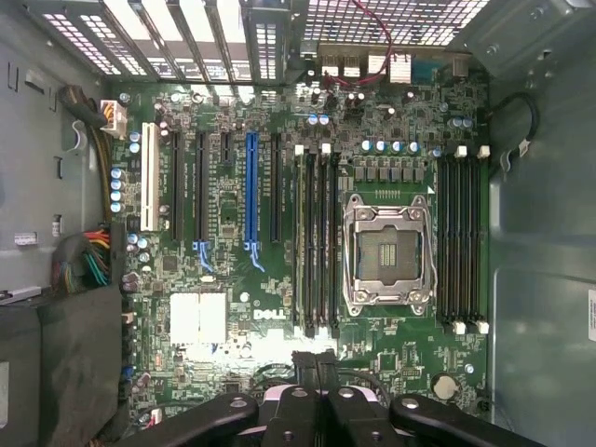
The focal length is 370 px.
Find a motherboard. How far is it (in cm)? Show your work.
Position in the image: (301, 218)
Opposite edges: (128, 240), (485, 238)
Size in the image = √((485 − 128)² + (240 − 238)²) = 357 px
Actual size ≈ 30.5 cm
Distance = focal length × actual size / size in the image = 370 × 30.5 / 357 = 31.6 cm
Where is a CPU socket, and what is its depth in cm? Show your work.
Position in the image: (389, 269)
Opposite edges: (389, 206), (389, 304)
Size in the image = 304 − 206 = 98 px
Actual size ≈ 8.3 cm
Distance = focal length × actual size / size in the image = 370 × 8.3 / 98 = 31.3 cm
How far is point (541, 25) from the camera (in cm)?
21.3
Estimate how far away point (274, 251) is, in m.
0.31
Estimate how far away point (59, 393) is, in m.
0.20
